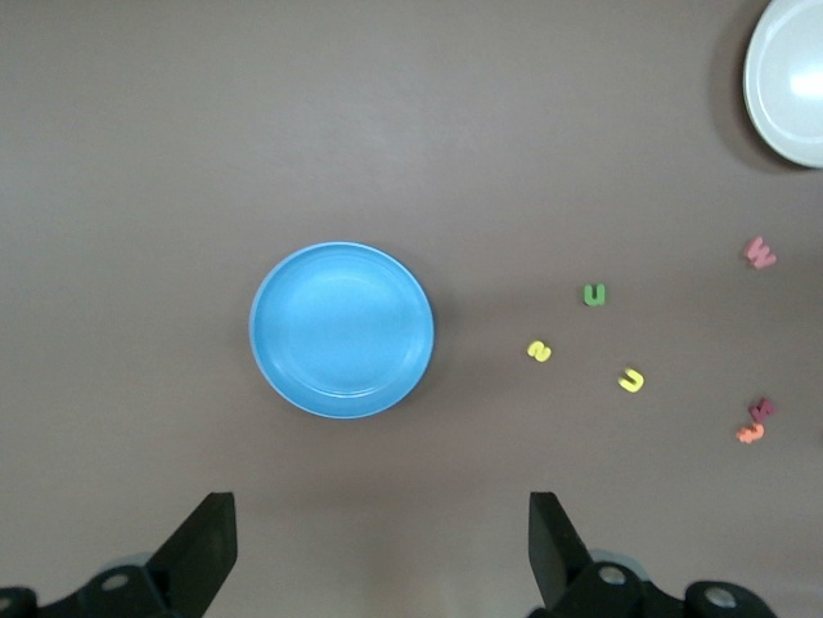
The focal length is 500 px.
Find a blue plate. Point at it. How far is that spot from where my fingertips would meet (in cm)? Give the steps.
Where the fingertips would meet: at (384, 503), depth ~ 16.4 cm
Blue plate: at (341, 325), depth ~ 56.1 cm
Ahead = object depth - fingertip depth = 56.1 - 16.4 = 39.7 cm
Right of the fingertips ~ -7.3 cm
Down from the fingertips ~ -5.0 cm
Distance = sqrt(ahead**2 + right**2 + down**2) = sqrt(39.7**2 + (-7.3)**2 + (-5.0)**2) = 40.7 cm
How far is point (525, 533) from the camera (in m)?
0.631
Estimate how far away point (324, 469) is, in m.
0.603
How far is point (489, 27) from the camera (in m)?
0.506
